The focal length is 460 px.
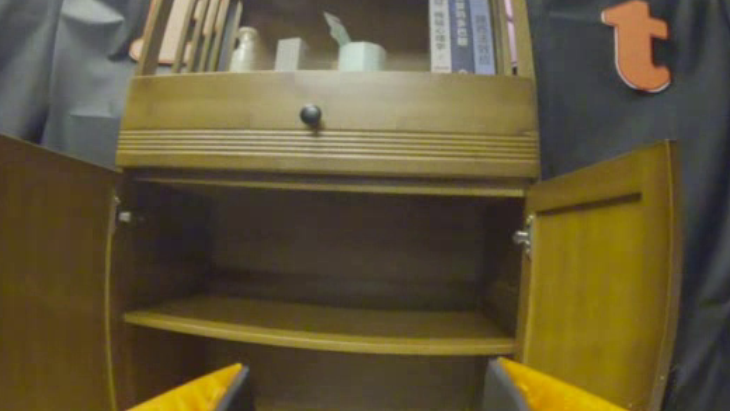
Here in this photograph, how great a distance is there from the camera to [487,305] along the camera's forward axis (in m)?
0.83

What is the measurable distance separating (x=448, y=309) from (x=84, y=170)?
757mm

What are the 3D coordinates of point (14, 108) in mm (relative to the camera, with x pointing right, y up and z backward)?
(-758, 225, -734)

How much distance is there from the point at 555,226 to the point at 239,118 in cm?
41.7

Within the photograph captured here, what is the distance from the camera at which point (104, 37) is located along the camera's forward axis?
93.9 cm

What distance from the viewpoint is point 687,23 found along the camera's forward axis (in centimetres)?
93.8

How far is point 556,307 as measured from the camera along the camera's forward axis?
0.46 meters

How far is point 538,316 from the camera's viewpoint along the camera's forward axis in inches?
19.94

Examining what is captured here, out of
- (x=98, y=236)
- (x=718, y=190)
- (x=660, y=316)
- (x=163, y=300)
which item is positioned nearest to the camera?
(x=660, y=316)

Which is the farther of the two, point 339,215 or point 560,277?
point 339,215

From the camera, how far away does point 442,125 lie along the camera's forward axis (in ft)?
1.80

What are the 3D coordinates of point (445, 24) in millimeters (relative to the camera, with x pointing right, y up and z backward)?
(157, 395, -796)

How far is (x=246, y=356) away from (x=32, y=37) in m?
0.99

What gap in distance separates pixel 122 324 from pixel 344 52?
0.63 meters

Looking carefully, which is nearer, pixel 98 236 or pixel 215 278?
pixel 98 236

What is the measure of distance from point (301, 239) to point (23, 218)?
0.60 metres

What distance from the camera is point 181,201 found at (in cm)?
78.8

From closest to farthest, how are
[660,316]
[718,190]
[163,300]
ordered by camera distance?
[660,316] → [163,300] → [718,190]

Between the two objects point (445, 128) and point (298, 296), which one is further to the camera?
point (298, 296)

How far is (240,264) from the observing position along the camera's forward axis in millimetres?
939

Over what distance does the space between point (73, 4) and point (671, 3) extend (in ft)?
5.48

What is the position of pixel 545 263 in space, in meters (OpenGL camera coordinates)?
(0.212, -0.079, -0.497)

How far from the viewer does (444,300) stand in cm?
93.0
